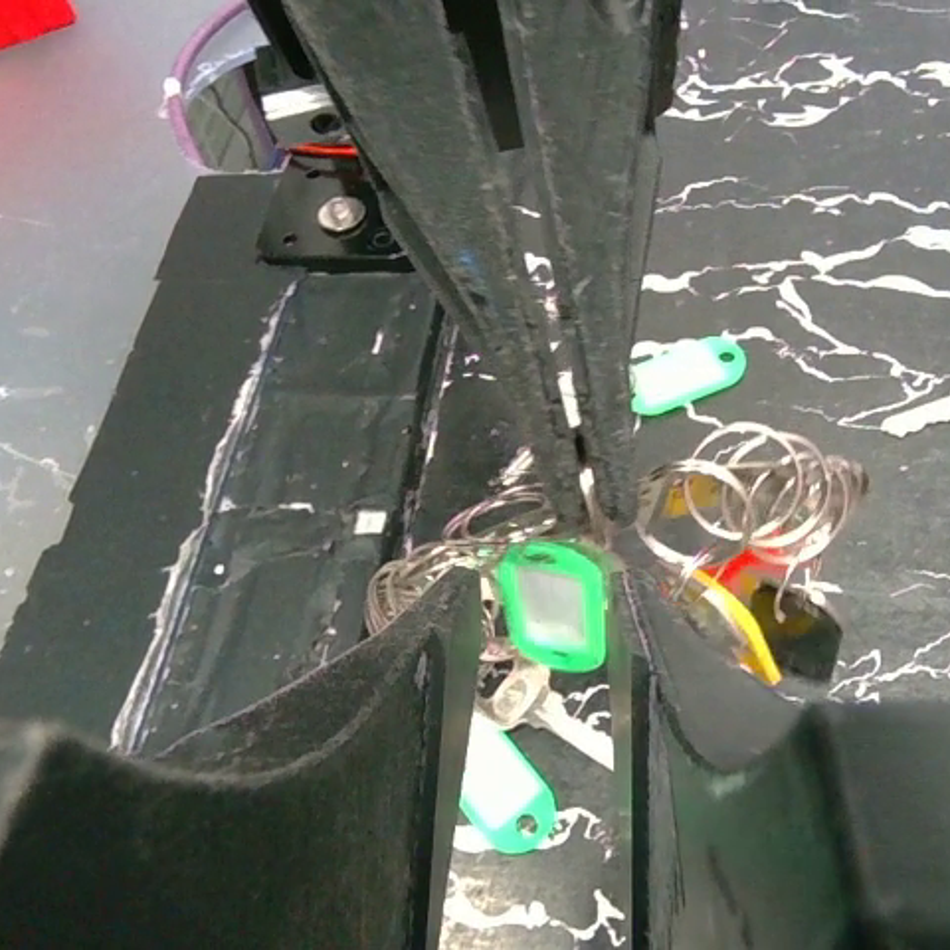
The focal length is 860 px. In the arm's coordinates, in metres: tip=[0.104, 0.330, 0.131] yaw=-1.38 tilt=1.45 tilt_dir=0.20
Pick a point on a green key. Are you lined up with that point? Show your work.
Green key: pixel (549, 574)
Where the gripper would land if lowered straight down: (582, 763)
Error right in the picture: about 0.001 m
Error up in the picture: about 0.007 m
Picture right, in the arm's axes = (cos(yaw), sin(yaw)) = (cos(-1.38), sin(-1.38)) = (0.190, -0.982)
Picture up, in the arm's axes = (-sin(yaw), cos(yaw)) = (0.982, 0.190)
Move = error right * picture right + error up * picture up = 0.001 * (0.190, -0.982) + 0.007 * (0.982, 0.190) = (0.007, 0.000) m
Goal = tip + move = (0.104, 0.330) + (0.007, 0.000) = (0.111, 0.330) m
Distance to move = sqrt(0.007^2 + 0.000^2) = 0.007 m
Lined up (within 0.02 m)? 0.007 < 0.02, so yes
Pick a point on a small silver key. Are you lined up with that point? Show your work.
Small silver key: pixel (521, 703)
Where the gripper would land if lowered straight down: (582, 763)
Error right in the picture: about -0.017 m
Error up in the picture: about 0.016 m
Picture right, in the arm's axes = (cos(yaw), sin(yaw)) = (cos(-1.38), sin(-1.38)) = (0.190, -0.982)
Picture up, in the arm's axes = (-sin(yaw), cos(yaw)) = (0.982, 0.190)
Move = error right * picture right + error up * picture up = -0.017 * (0.190, -0.982) + 0.016 * (0.982, 0.190) = (0.012, 0.020) m
Goal = tip + move = (0.104, 0.330) + (0.012, 0.020) = (0.116, 0.350) m
Distance to move = sqrt(0.012^2 + 0.020^2) = 0.023 m
Lined up (within 0.02 m)? 0.023 >= 0.02, so no
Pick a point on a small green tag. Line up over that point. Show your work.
Small green tag: pixel (695, 367)
Where the gripper would land if lowered straight down: (582, 763)
Error right in the picture: about 0.044 m
Error up in the picture: about 0.137 m
Picture right, in the arm's axes = (cos(yaw), sin(yaw)) = (cos(-1.38), sin(-1.38)) = (0.190, -0.982)
Picture up, in the arm's axes = (-sin(yaw), cos(yaw)) = (0.982, 0.190)
Move = error right * picture right + error up * picture up = 0.044 * (0.190, -0.982) + 0.137 * (0.982, 0.190) = (0.143, -0.017) m
Goal = tip + move = (0.104, 0.330) + (0.143, -0.017) = (0.247, 0.313) m
Distance to move = sqrt(0.143^2 + (-0.017)^2) = 0.144 m
Lined up to begin with (within 0.02 m)? 0.144 >= 0.02, so no
